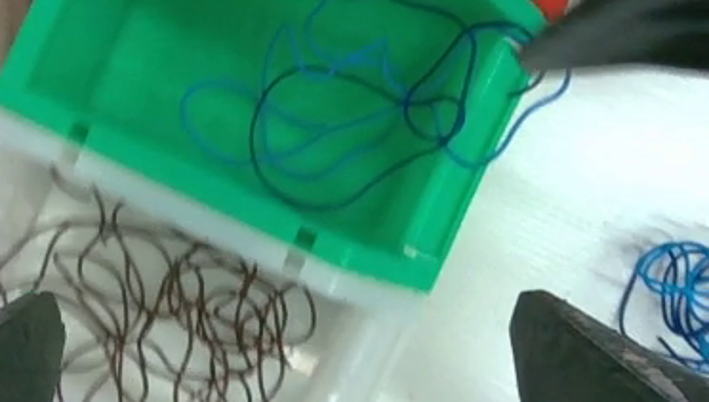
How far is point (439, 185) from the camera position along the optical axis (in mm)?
325

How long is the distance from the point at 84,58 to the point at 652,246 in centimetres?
25.8

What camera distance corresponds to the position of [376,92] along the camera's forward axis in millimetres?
364

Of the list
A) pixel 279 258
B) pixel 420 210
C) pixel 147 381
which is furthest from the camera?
pixel 147 381

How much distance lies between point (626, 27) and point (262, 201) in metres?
0.148

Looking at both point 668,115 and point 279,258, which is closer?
point 279,258

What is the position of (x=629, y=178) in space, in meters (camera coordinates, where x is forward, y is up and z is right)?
(0.373, 0.010, 0.121)

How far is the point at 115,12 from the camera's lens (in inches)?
13.52

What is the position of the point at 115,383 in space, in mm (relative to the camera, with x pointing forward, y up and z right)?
(350, -79, -104)

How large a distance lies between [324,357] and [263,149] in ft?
0.314

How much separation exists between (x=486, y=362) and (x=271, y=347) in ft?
0.318

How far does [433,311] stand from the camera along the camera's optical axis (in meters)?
0.374

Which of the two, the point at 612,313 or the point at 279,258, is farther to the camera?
the point at 612,313

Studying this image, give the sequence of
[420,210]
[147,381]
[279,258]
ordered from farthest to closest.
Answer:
1. [147,381]
2. [420,210]
3. [279,258]

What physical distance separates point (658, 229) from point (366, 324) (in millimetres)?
142

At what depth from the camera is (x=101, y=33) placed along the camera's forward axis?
1.106 feet

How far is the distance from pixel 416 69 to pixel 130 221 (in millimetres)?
141

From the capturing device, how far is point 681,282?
375mm

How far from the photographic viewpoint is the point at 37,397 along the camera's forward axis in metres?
0.129

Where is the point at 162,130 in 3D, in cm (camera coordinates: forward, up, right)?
(36.1, 3.1, -8.5)

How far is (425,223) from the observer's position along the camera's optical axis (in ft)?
1.075

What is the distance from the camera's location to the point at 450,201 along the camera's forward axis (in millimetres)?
332

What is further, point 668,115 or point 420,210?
point 668,115
